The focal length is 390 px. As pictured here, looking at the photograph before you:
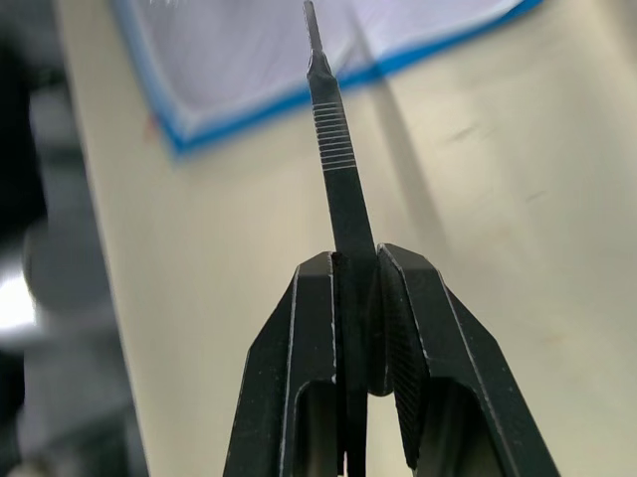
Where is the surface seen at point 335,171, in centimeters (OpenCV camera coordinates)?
(0.4, -1.6, 10.2)

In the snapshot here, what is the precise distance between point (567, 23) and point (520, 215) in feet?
0.337

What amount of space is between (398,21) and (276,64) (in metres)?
0.064

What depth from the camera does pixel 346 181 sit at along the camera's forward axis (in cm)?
10.0

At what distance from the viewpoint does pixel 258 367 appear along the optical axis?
0.062m

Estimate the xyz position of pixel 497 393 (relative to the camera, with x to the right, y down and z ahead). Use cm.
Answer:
(2.6, 2.4, 5.8)

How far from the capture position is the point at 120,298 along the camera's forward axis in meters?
0.169

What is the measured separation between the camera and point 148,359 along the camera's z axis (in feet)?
0.537

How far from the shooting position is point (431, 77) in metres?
0.185

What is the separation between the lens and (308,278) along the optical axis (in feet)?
0.249

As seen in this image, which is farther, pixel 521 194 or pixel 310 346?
pixel 521 194

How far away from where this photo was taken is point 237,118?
18.0 centimetres

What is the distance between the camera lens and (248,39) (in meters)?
0.190

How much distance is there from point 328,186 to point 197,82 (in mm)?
118

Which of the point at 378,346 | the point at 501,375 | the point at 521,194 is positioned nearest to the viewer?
the point at 501,375

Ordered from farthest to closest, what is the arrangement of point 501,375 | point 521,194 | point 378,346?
point 521,194, point 378,346, point 501,375

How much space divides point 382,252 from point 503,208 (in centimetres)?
10.3

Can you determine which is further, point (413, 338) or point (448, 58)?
point (448, 58)

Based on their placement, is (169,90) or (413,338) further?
(169,90)

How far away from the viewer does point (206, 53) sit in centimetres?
18.8

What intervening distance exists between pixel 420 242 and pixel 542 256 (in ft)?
0.171

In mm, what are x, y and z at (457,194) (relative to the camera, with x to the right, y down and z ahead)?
(62, -18, 175)

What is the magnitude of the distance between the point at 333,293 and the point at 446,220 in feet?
0.377
